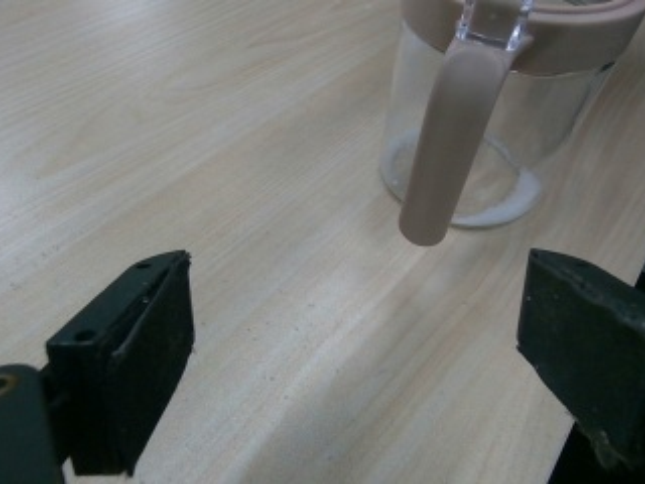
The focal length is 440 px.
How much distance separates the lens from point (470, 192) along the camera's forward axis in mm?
182

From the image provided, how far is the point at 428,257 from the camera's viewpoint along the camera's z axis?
18.8 cm

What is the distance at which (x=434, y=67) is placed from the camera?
152mm

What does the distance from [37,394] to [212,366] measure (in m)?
0.097

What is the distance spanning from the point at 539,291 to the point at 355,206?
0.123m

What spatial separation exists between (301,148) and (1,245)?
0.143 meters

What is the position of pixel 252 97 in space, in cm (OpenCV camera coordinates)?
(-4.1, -8.6, 25.9)

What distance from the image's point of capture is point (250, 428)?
14.1cm

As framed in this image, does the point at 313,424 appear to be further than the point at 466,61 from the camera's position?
Yes

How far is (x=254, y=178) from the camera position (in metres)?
0.215

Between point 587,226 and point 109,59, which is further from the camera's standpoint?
point 109,59

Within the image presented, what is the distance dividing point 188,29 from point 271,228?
7.95 inches

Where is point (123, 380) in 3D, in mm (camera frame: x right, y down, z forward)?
(-31, 21, 67)

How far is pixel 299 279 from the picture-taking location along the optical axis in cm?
17.9

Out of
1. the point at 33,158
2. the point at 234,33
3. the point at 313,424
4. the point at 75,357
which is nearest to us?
the point at 75,357

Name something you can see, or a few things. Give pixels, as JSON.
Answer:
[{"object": "glass jar", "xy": [474, 130]}]

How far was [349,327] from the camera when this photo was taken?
16.5 centimetres

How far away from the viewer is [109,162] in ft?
0.718
